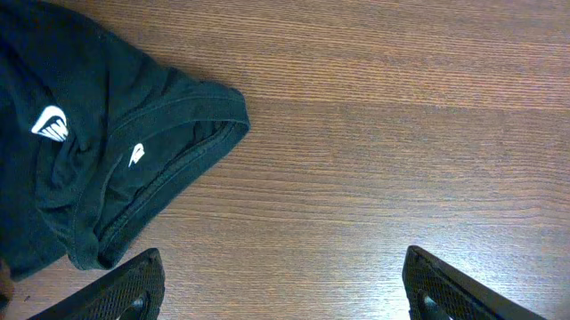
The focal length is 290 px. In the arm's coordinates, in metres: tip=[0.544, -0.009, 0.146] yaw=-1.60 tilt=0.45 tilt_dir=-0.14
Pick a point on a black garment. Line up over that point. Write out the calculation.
Black garment: pixel (118, 128)
Where the gripper would land: (274, 199)
Error right in the image ≈ -0.113 m
Error up in the image ≈ 0.055 m
Image right, in the arm's axes = (cos(yaw), sin(yaw)) = (cos(-1.60), sin(-1.60)) = (-0.029, -1.000)
Image up, in the arm's axes = (-sin(yaw), cos(yaw)) = (1.000, -0.029)
Move = error right * image right + error up * image up = -0.113 * (-0.029, -1.000) + 0.055 * (1.000, -0.029) = (0.058, 0.111) m
Goal = tip + move = (0.544, -0.009) + (0.058, 0.111) = (0.602, 0.102) m
Length of the move = sqrt(0.058^2 + 0.111^2) = 0.125 m
Lined up before the move (within 0.02 m)? 0.125 >= 0.02, so no
